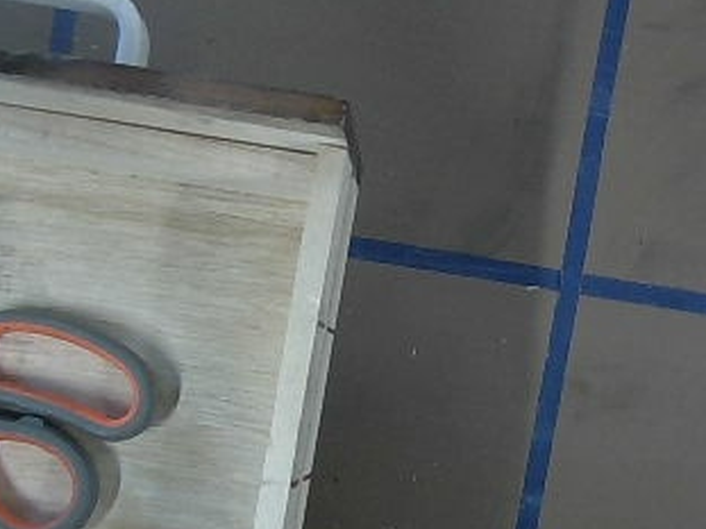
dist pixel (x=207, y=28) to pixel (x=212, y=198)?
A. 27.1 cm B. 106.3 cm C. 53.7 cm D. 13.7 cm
D.

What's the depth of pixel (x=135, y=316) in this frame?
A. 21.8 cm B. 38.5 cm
B.

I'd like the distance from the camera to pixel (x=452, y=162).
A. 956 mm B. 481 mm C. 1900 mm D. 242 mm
B.

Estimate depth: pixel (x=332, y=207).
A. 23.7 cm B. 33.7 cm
B.

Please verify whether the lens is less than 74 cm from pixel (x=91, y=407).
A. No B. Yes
B.

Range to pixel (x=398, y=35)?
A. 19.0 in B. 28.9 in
A.

